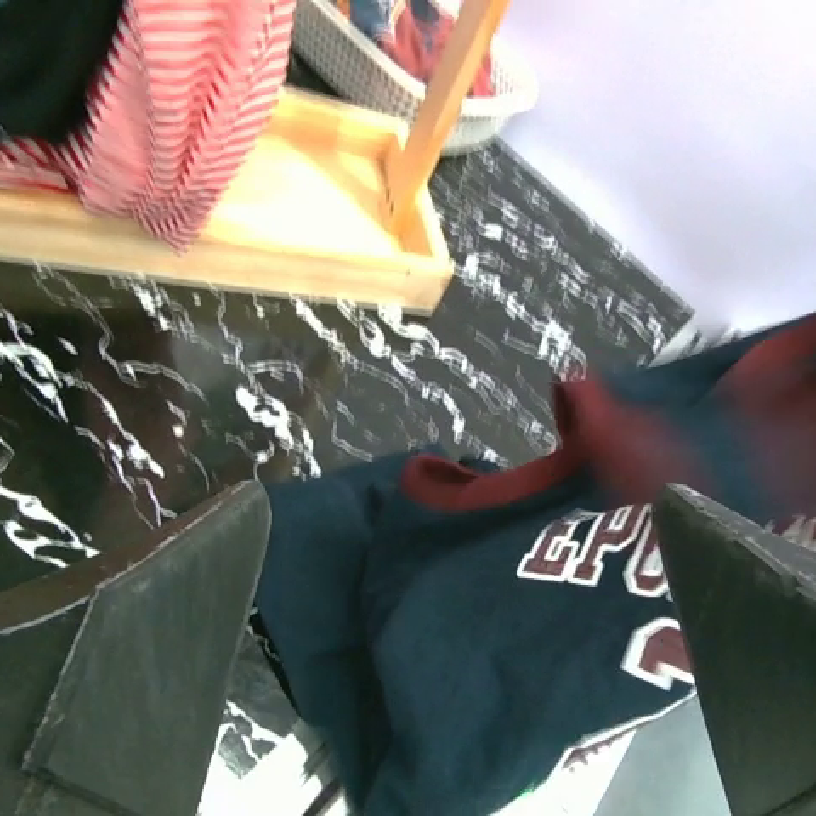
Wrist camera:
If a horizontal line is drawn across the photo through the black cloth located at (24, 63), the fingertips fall below it.
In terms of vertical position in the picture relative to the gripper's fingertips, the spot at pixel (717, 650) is further down.
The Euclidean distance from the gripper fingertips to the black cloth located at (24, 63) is 39.6 cm.
